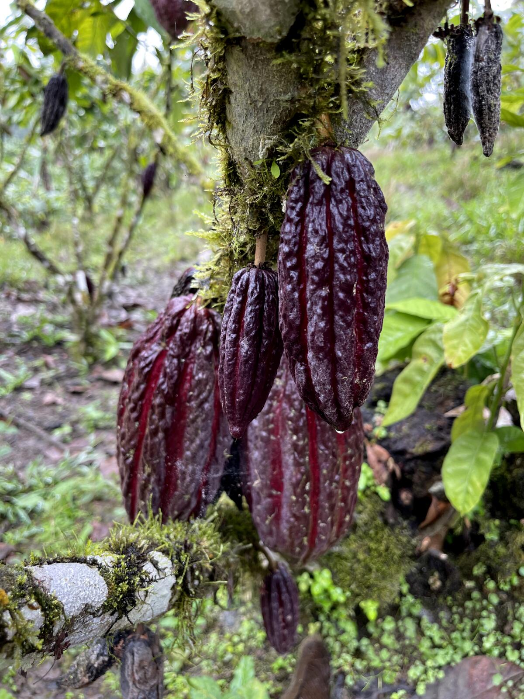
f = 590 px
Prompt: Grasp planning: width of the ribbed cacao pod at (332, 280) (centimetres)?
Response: roughly 6.3 centimetres

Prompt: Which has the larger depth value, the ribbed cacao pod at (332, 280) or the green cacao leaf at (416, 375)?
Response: The green cacao leaf is more distant.

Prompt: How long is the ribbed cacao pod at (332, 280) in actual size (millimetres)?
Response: 166 millimetres, roughly.

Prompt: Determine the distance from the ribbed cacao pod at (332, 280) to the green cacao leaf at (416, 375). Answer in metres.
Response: It comes to 0.322 metres.

